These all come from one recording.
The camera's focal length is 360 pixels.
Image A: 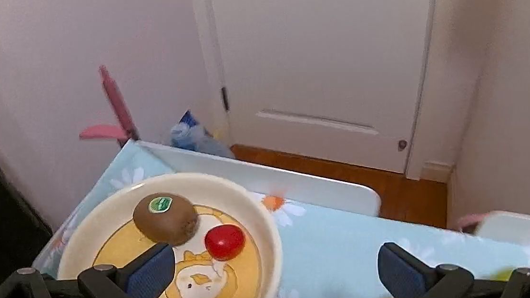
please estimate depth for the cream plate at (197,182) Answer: 34.3 cm.
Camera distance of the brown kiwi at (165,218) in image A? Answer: 29.8 cm.
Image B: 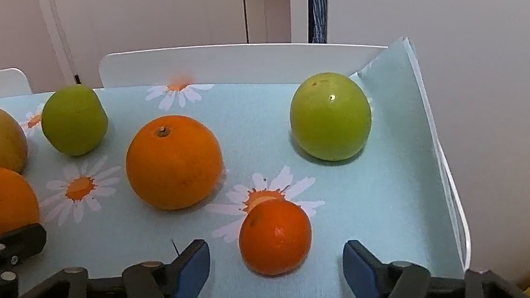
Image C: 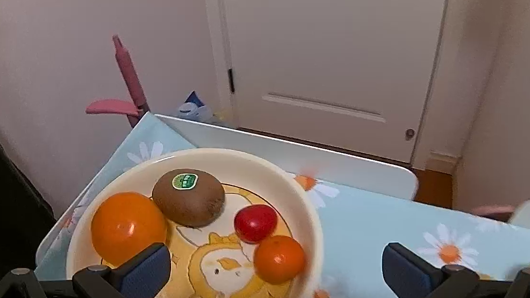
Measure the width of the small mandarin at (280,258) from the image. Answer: 3.7 cm.
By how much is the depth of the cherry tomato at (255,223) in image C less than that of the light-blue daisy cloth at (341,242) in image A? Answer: 4.3 cm.
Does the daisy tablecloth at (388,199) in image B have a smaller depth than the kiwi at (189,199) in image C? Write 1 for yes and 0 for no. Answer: 1
